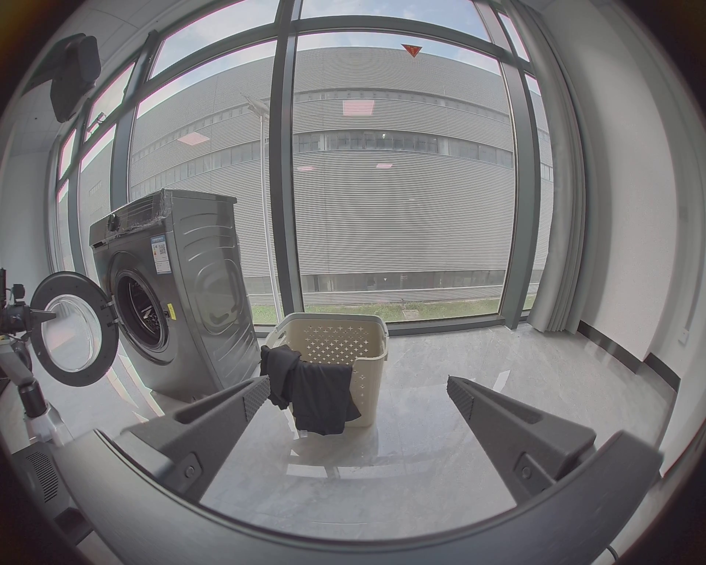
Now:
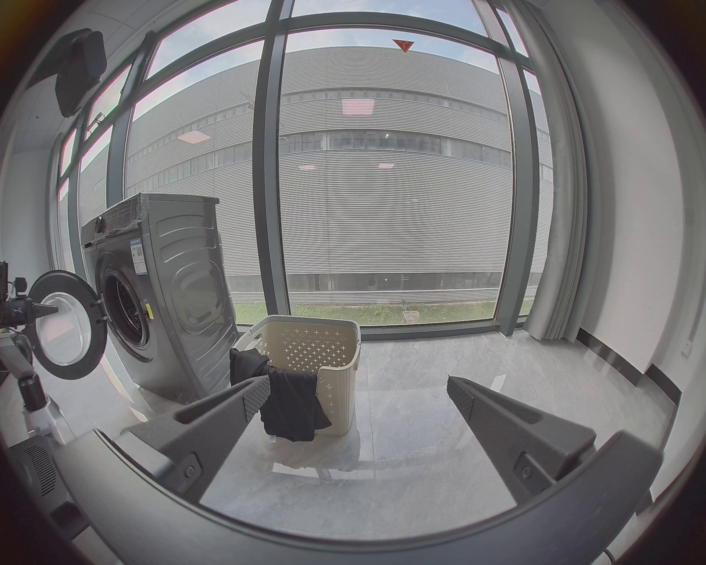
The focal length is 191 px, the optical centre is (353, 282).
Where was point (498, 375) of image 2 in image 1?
[504, 368]
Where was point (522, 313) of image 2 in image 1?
[525, 308]
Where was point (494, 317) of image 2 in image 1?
[499, 312]
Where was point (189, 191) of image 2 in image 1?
[199, 190]
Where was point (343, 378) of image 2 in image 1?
[376, 369]
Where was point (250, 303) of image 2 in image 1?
[263, 302]
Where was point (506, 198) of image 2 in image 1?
[509, 198]
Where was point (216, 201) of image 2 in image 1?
[234, 200]
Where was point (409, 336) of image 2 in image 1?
[420, 331]
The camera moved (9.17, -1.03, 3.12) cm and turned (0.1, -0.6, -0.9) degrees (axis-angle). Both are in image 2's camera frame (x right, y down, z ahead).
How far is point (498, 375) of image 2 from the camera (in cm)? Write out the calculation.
In image 1: (504, 368)
Lens distortion: too large to triangulate
Depth by eye ≈ 76.7 cm
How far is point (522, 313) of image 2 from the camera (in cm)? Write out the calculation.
In image 1: (525, 308)
Lens distortion: too large to triangulate
Depth by eye ≈ 116.3 cm
